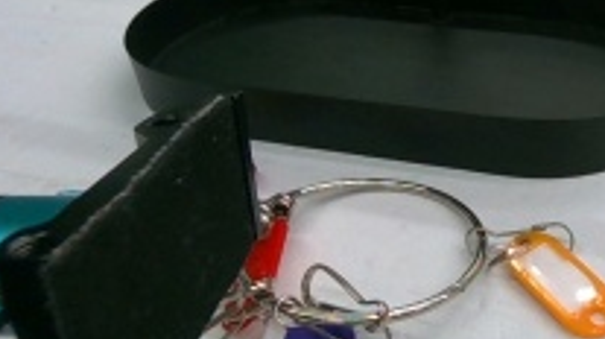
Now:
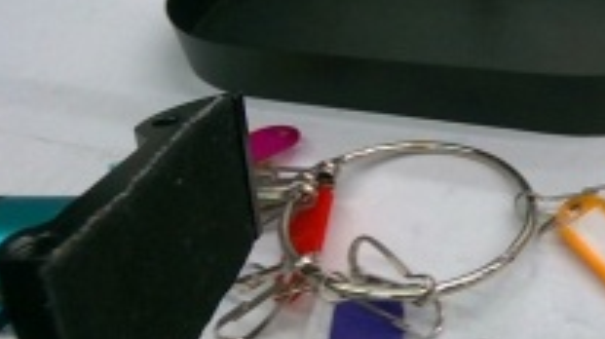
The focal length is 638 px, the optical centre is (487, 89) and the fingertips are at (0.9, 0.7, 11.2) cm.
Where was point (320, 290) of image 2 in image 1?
[273, 316]
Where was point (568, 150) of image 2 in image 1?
[518, 191]
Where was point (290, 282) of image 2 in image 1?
[243, 307]
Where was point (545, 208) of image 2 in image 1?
[495, 244]
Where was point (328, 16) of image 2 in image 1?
[287, 57]
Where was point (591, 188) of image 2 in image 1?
[540, 225]
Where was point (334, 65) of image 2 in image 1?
[293, 102]
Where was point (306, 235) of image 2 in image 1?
[260, 263]
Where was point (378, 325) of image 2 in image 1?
out of view
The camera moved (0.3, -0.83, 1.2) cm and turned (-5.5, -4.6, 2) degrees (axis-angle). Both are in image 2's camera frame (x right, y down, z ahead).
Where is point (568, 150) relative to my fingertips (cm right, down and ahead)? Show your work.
In image 1: (518, 191)
Lens distortion: small
Corrected for the turn = (518, 191) rotated by (5.5, 4.6, -2) degrees = (572, 127)
Shift in y = 127 − 150 = -23 px
Pixels from centre = 127 − 89 = 38 px
Depth = (focal length × move down − pixels from centre × move ahead) / shift = (638 × (-0.83) − 38 × 1.2) / (-23) = (-529.54 − 45.6) / (-23) = -575.14 / (-23) = 25.0 cm
Right of the camera = (x − centre x) × depth / focal length = (568 − 487) × 25.0 / 638 = 3.2 cm
Down from the camera = (y − centre y) × depth / focal length = (150 − 89) × 25.0 / 638 = 2.4 cm
From the fingertips = (right, down, depth) − fingertips = (3.2, 2.4, 25.0) − (0.9, 0.7, 11.2) = (2.3, 1.7, 13.8) cm
Between the fingers? no
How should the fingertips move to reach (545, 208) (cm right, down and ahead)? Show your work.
In image 1: (495, 244)
Lens distortion: small
Corrected for the turn = (495, 244) rotated by (5.5, 4.6, -2) degrees = (550, 180)
Shift in y = 180 − 208 = -28 px
Pixels from centre = 180 − 89 = 91 px
Depth = (focal length × move down − pixels from centre × move ahead) / shift = (638 × (-0.83) − 91 × 1.2) / (-28) = (-529.54 − 109.2) / (-28) = -638.74 / (-28) = 22.8 cm
Right of the camera = (x − centre x) × depth / focal length = (545 − 487) × 22.8 / 638 = 2.1 cm
Down from the camera = (y − centre y) × depth / focal length = (208 − 89) × 22.8 / 638 = 4.3 cm
From the fingertips = (right, down, depth) − fingertips = (2.1, 4.3, 22.8) − (0.9, 0.7, 11.2) = (1.2, 3.6, 11.6) cm
Between the fingers? no
